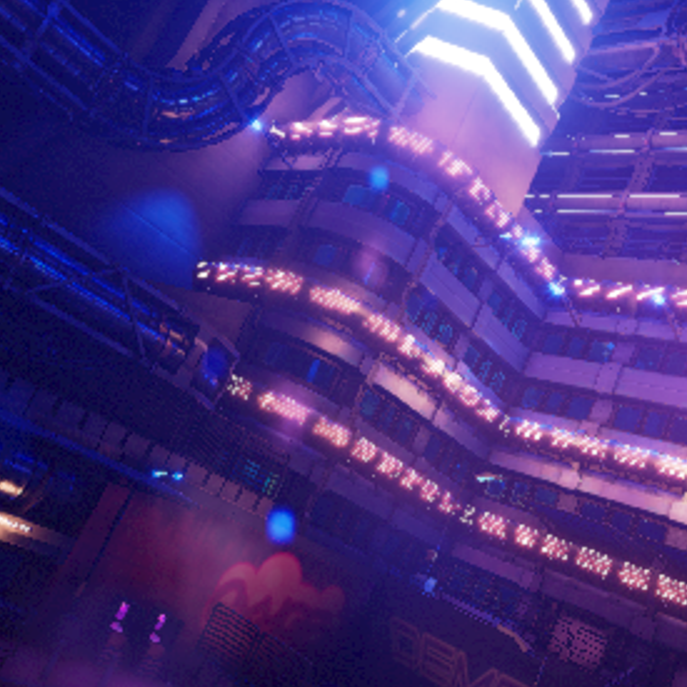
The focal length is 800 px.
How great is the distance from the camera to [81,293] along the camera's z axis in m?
21.9

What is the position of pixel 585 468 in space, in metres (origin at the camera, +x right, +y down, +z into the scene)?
(10.79, 5.51, 35.88)

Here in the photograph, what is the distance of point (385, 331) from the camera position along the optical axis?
32042 millimetres

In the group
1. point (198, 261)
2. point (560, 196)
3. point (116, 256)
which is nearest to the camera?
point (116, 256)

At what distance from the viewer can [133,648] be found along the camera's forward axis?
2595cm

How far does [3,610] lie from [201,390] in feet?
29.2

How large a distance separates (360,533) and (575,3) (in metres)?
28.7

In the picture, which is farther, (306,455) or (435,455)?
(435,455)

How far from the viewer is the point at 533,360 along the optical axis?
39.7 metres

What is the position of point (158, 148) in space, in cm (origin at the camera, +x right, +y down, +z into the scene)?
(-668, -707, 2864)

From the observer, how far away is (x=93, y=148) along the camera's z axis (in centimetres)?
3240

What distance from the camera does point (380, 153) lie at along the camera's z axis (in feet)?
112

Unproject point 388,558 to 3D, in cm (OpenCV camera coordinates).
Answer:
(198, 951, 3583)

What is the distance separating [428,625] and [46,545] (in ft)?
50.2

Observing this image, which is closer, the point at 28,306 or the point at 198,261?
the point at 28,306

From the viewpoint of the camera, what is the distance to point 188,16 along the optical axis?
34.3 metres

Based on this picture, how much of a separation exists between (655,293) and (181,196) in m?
20.9

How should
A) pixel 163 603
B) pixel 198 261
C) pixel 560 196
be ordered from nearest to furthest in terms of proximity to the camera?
pixel 163 603 < pixel 198 261 < pixel 560 196

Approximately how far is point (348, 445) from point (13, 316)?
14036 millimetres

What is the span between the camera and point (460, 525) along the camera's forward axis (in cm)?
3812

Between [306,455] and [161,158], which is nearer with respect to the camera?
[306,455]

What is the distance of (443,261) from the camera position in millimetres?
35559

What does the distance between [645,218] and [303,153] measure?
23182mm
